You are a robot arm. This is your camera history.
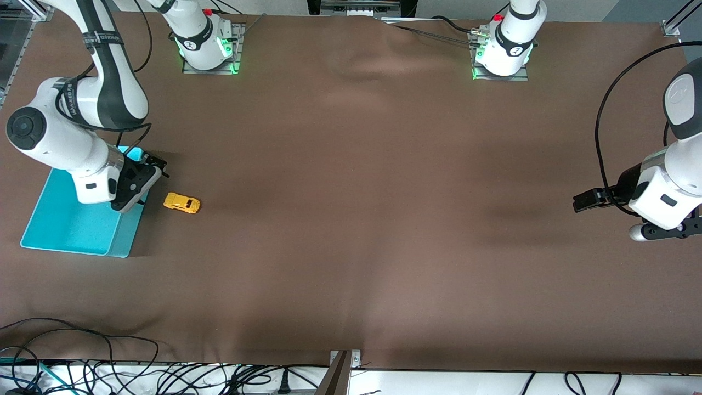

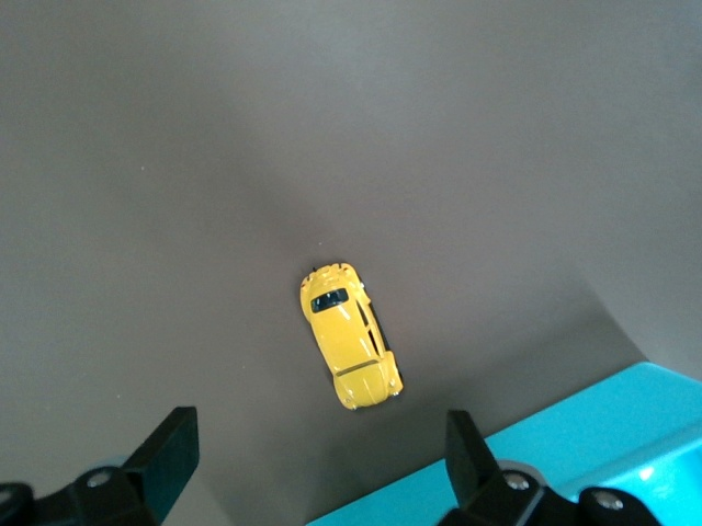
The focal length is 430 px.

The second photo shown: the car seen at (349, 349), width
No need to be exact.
2 in
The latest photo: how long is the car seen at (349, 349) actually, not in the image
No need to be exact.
4 in
